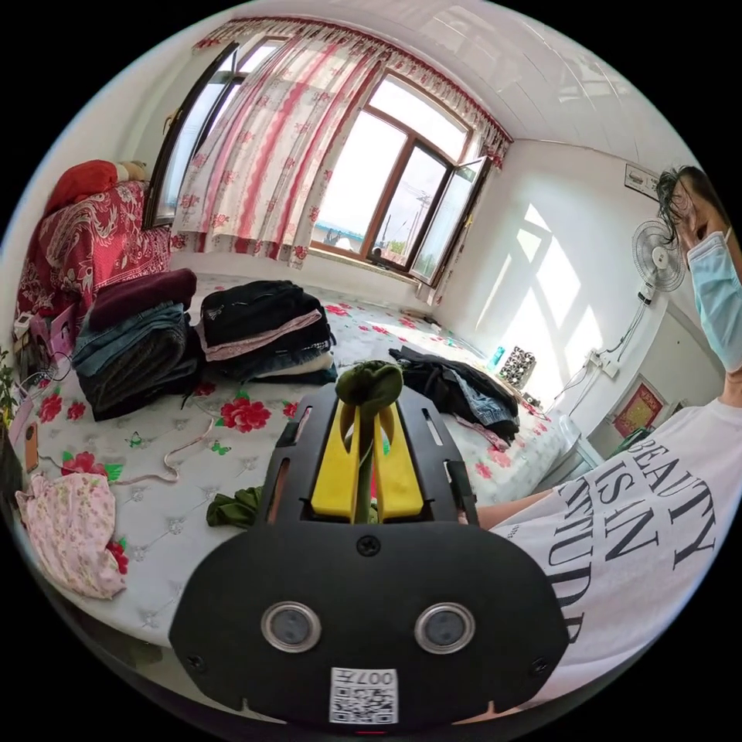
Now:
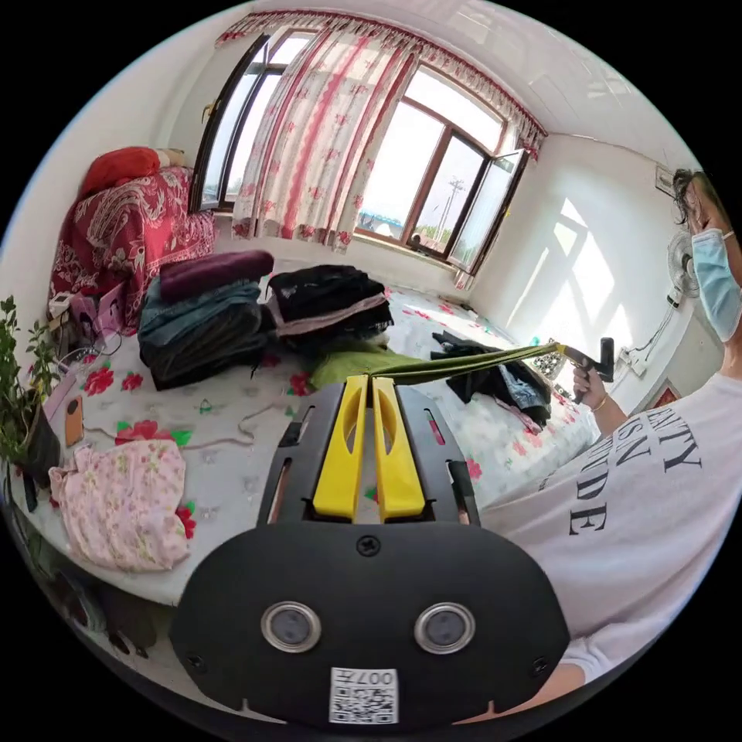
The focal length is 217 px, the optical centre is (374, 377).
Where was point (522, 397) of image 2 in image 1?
[485, 413]
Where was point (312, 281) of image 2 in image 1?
[242, 300]
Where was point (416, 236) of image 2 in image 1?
[377, 250]
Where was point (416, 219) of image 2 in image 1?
[376, 231]
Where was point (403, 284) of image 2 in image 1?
[364, 300]
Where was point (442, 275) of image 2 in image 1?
[404, 288]
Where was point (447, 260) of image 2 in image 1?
[408, 273]
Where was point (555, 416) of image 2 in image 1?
[524, 428]
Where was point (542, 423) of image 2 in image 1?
[509, 439]
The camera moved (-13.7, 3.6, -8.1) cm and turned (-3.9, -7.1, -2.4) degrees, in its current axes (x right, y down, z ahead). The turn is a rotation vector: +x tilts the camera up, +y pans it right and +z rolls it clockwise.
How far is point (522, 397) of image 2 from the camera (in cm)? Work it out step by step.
In image 1: (485, 413)
Lens distortion: too large to triangulate
Depth by eye ≈ 112.2 cm
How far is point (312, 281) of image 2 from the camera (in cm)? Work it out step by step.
In image 1: (242, 300)
Lens distortion: too large to triangulate
Depth by eye ≈ 78.8 cm
